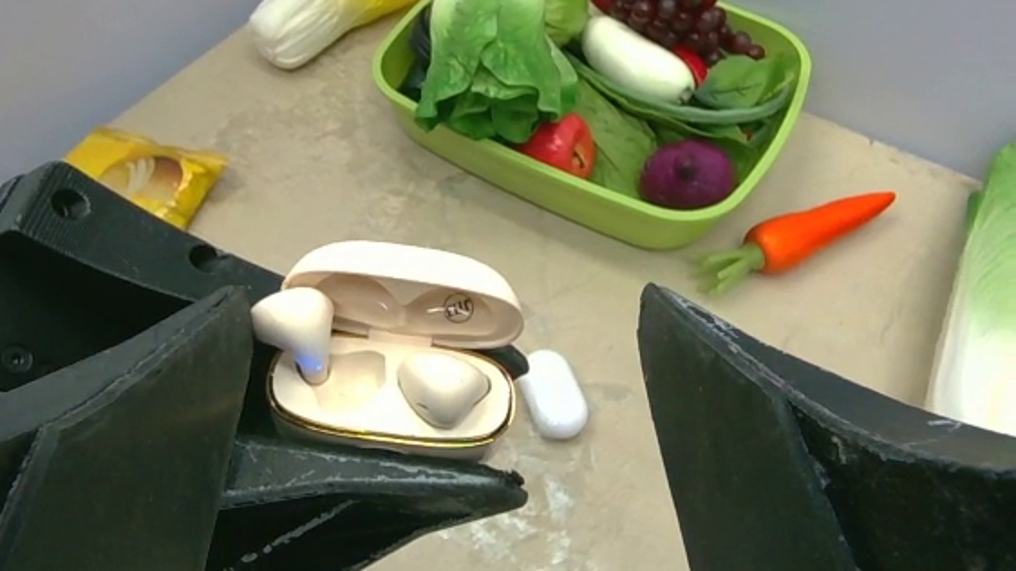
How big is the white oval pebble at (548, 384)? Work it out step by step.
Actual size ≈ 6.4 cm
Endpoints: (535, 353), (570, 436)
Apparent size = √((570 - 535)² + (436 - 353)²) = 90 px
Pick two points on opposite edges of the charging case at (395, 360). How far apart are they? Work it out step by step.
Actual size ≈ 4.3 cm
Endpoints: (384, 446), (411, 246)
Apparent size = √((411 - 384)² + (446 - 246)²) = 202 px
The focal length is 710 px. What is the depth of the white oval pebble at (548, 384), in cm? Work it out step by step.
Distance = focal length · actual size / apparent size = 710 · 6.4 / 90 = 50.5 cm
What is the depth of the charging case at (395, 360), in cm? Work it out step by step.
Distance = focal length · actual size / apparent size = 710 · 4.3 / 202 = 15.1 cm
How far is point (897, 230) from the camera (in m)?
0.606
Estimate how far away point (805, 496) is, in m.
0.080
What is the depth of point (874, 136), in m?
0.676
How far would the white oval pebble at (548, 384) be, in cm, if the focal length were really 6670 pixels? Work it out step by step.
Distance = focal length · actual size / apparent size = 6670 · 6.4 / 90 = 474.3 cm
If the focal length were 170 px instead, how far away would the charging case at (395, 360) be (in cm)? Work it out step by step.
Distance = focal length · actual size / apparent size = 170 · 4.3 / 202 = 3.6 cm
